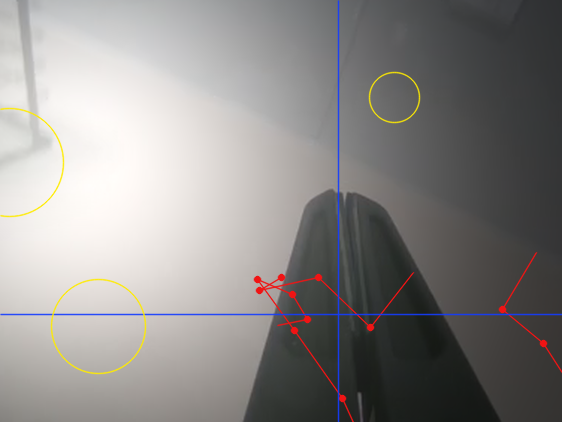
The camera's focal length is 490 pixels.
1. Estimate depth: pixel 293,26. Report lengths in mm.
744 millimetres
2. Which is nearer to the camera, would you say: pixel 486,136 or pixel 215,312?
pixel 215,312
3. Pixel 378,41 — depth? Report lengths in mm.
701 millimetres
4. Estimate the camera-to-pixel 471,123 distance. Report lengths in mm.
699 millimetres
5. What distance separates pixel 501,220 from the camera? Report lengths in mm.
732 millimetres
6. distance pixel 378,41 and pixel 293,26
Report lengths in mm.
133 millimetres
